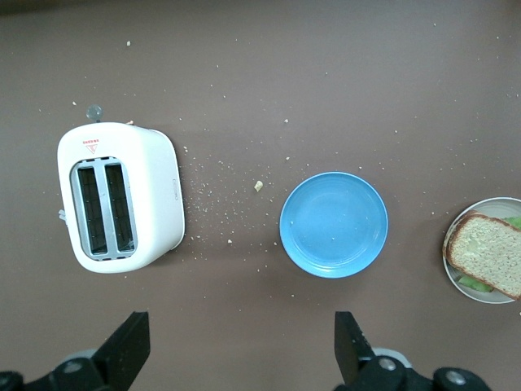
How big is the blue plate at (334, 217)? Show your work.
Real size ≈ 19.7 cm
Opposite edges: (280, 224), (387, 224)
Size in pixels = 387 - 280 = 107 px
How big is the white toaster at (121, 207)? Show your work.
Real size ≈ 21.4 cm
Opposite edges: (113, 123), (128, 271)
Size in pixels = √((128 - 113)² + (271 - 123)²) = 149 px
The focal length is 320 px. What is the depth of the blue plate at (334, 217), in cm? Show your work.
Distance from the camera = focal length · real size / size in pixels = 320 · 19.7 / 107 = 58.9 cm
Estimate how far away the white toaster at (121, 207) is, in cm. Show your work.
Distance from the camera = focal length · real size / size in pixels = 320 · 21.4 / 149 = 46.0 cm
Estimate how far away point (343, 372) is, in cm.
13.0
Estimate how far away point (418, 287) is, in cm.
60.6
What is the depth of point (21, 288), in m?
0.645
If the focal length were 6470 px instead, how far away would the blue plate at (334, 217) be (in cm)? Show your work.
Distance from the camera = focal length · real size / size in pixels = 6470 · 19.7 / 107 = 1191.2 cm
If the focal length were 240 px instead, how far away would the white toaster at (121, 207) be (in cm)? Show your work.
Distance from the camera = focal length · real size / size in pixels = 240 · 21.4 / 149 = 34.5 cm
